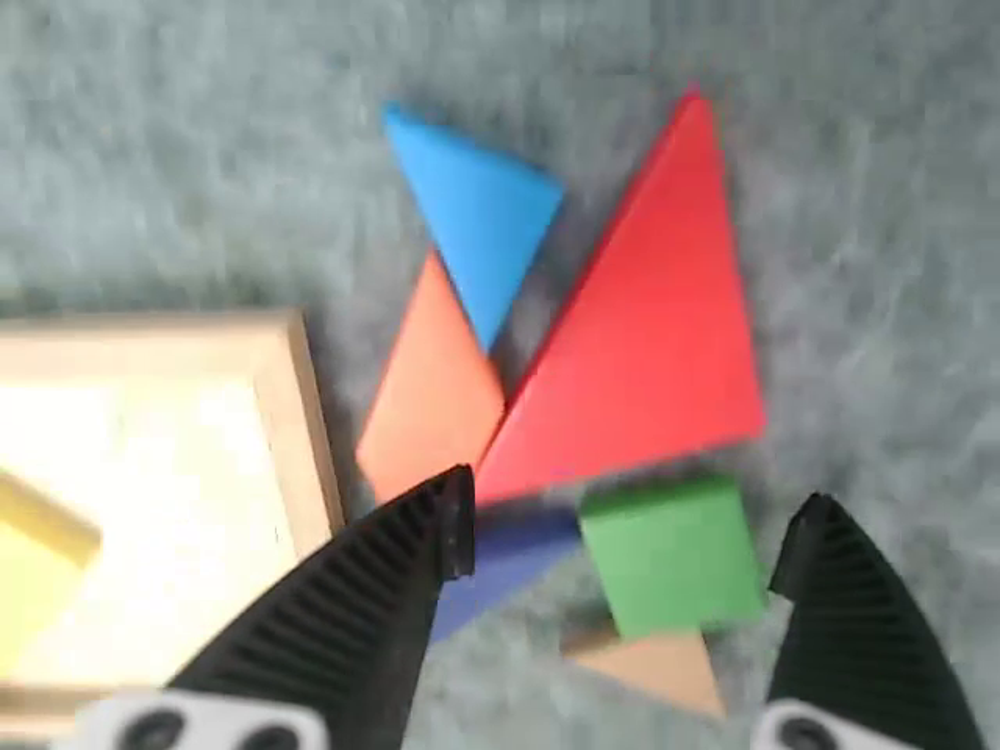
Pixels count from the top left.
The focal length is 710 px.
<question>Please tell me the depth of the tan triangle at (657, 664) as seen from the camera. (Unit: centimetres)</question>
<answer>roughly 17.9 cm</answer>
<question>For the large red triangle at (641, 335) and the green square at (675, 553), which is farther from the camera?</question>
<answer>the green square</answer>
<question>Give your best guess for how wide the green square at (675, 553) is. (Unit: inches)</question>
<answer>roughly 1.4 in</answer>
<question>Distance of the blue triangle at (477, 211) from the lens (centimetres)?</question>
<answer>roughly 12.7 cm</answer>
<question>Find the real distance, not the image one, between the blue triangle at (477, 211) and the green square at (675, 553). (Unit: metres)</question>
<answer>roughly 0.090 m</answer>
